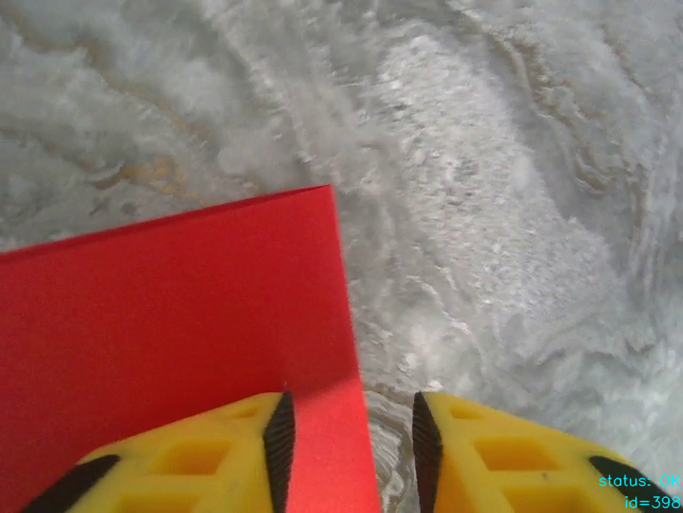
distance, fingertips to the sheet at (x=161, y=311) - 1.8 inches
